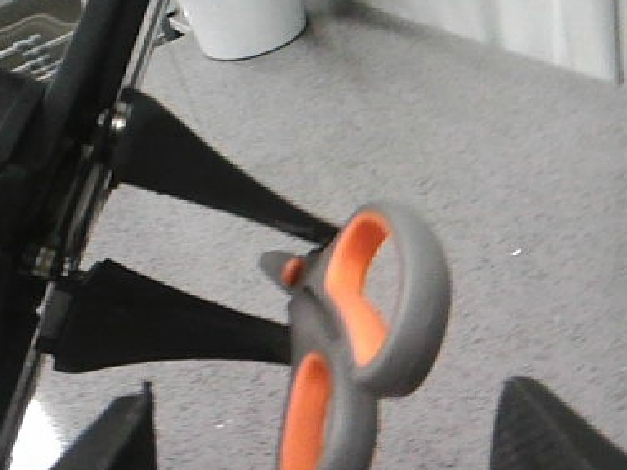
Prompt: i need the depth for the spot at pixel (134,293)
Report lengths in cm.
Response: Around 22.4 cm

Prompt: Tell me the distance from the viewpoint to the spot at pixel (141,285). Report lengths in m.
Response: Around 0.225 m

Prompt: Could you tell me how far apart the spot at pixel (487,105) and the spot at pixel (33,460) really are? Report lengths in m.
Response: Around 0.512 m

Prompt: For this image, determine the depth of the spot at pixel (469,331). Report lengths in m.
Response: Around 0.535 m

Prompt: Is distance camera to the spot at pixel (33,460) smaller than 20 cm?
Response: No

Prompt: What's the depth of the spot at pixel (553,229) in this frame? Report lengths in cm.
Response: Around 60.5 cm

